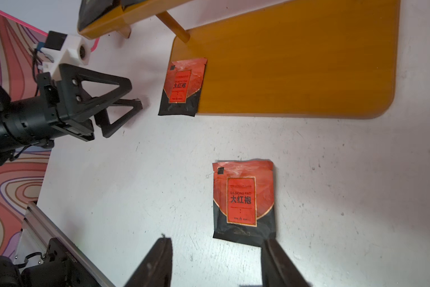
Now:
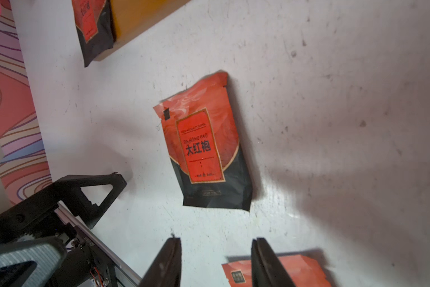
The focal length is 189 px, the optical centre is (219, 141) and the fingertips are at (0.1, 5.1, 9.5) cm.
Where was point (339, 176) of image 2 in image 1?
[328, 239]
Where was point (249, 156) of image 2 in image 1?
[276, 215]
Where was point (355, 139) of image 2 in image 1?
[337, 220]
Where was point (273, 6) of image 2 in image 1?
[306, 142]
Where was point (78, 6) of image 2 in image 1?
[173, 81]
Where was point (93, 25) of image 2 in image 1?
[183, 97]
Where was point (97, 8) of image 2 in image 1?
[191, 90]
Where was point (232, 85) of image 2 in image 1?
[274, 170]
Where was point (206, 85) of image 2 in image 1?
[259, 165]
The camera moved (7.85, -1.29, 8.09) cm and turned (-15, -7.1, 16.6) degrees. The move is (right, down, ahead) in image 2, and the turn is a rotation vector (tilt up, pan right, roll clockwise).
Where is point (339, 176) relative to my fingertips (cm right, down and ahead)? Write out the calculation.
In image 1: (328, 239)
Lens distortion: small
Without the rotation = (328, 239) rotated by (15, 7.1, -16.6) degrees = (369, 151)
Parallax in x = 369 - 339 = 30 px
Pixels from centre = 369 - 219 = 150 px
Depth = (focal length × move right - pixels from centre × move ahead) / parallax = (189 × 7.85 - 150 × 8.09) / 30 = (1483.65 - 1213.5) / 30 = 270.15 / 30 = 9.0 cm
Right of the camera = (x - centre x) × depth / focal length = (339 - 219) × 9.0 / 189 = 5.7 cm
Down from the camera = (y - centre y) × depth / focal length = (176 - 141) × 9.0 / 189 = 1.7 cm
Offset = (right, down, depth) - fingertips = (5.7, 1.7, 9.0) - (0.1, 5.1, 9.5) = (5.6, -3.4, -0.5) cm
Between the fingers? no
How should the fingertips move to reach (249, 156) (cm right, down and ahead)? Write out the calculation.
In image 1: (276, 215)
Lens distortion: small
Without the rotation = (276, 215) rotated by (15, 7.1, -16.6) degrees = (311, 143)
Parallax in x = 311 - 249 = 62 px
Pixels from centre = 311 - 219 = 92 px
Depth = (focal length × move right - pixels from centre × move ahead) / parallax = (189 × 7.85 - 92 × 8.09) / 62 = (1483.65 - 744.28) / 62 = 739.37 / 62 = 11.9 cm
Right of the camera = (x - centre x) × depth / focal length = (249 - 219) × 11.9 / 189 = 1.9 cm
Down from the camera = (y - centre y) × depth / focal length = (156 - 141) × 11.9 / 189 = 0.9 cm
Offset = (right, down, depth) - fingertips = (1.9, 0.9, 11.9) - (0.1, 5.1, 9.5) = (1.8, -4.2, 2.4) cm
Between the fingers? no
